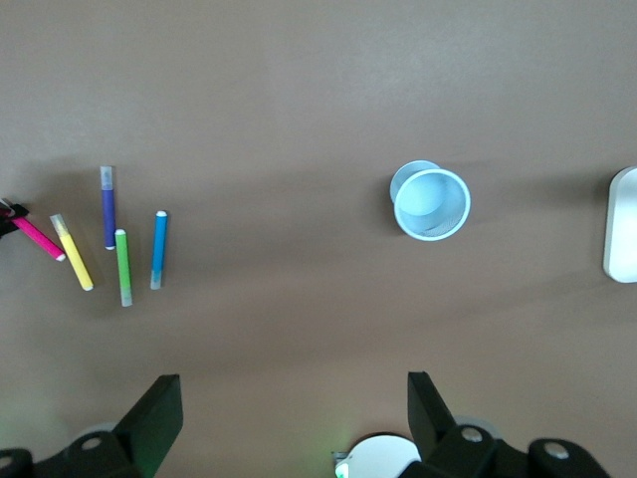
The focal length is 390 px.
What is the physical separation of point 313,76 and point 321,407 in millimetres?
549

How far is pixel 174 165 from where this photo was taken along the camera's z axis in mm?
574

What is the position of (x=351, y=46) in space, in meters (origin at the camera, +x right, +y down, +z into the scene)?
(0.041, -0.256, 0.506)

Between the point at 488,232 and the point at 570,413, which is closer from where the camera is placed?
the point at 488,232

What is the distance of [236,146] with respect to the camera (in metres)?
0.56

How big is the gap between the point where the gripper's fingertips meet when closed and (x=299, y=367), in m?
0.53

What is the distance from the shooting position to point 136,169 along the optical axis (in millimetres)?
580

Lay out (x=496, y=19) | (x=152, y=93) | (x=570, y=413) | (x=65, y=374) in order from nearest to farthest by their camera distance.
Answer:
(x=496, y=19)
(x=152, y=93)
(x=570, y=413)
(x=65, y=374)

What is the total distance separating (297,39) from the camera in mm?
508

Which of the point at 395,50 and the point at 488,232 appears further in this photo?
the point at 488,232

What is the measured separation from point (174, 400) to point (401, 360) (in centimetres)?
55.6

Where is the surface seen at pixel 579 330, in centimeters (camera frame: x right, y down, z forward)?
(41.0, 14.2, 60.4)

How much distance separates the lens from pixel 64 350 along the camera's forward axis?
694mm

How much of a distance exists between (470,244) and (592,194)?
0.18 m

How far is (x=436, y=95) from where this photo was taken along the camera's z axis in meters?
0.52

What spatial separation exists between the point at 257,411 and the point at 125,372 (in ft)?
0.82

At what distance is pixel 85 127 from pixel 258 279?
34.3cm

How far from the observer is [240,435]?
72.3cm

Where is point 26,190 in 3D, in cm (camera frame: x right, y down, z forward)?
(-46.7, -7.9, 60.5)

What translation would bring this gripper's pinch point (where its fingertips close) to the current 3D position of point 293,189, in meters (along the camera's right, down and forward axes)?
(-0.030, -0.135, 0.407)

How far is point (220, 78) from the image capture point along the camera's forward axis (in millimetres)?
531

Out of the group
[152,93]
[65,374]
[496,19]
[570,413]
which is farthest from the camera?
[65,374]

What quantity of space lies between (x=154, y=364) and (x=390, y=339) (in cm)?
42.2

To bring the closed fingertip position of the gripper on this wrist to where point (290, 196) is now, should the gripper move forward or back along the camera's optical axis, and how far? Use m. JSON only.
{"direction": "forward", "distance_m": 0.411}

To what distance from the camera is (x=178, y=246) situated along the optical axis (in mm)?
614

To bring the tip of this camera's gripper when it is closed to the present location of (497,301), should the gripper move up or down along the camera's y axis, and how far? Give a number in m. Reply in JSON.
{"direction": "down", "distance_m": 0.035}
